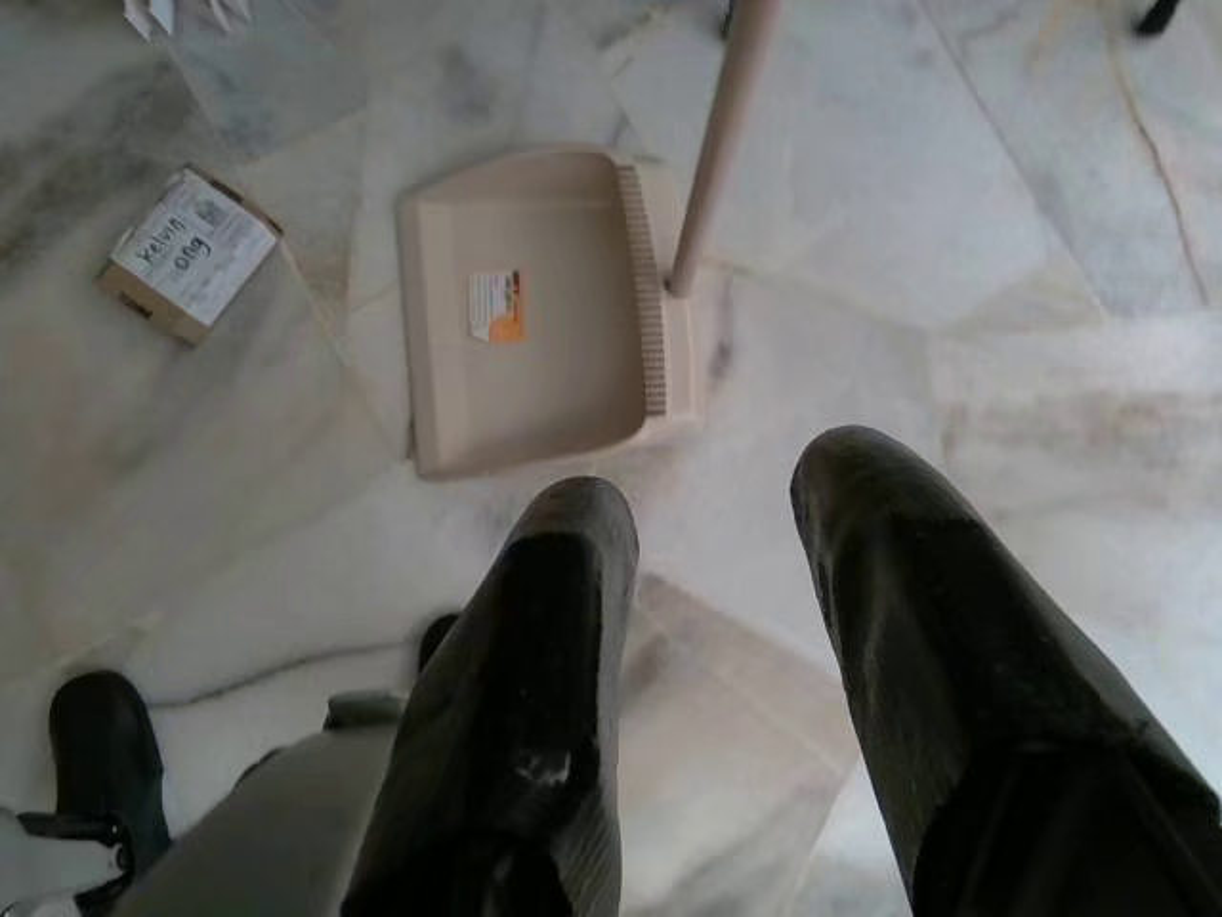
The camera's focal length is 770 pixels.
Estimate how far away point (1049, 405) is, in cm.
71.4
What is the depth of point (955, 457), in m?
0.700
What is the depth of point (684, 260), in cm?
51.0
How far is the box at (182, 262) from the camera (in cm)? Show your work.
Actual span: about 12.2 cm
Opposite edges: (143, 314), (236, 195)
Span in the image = sqrt((236 - 143)^2 + (314 - 195)^2) = 151 px
Distance = focal length * actual span / span in the image = 770 * 12.2 / 151 = 62.2 cm
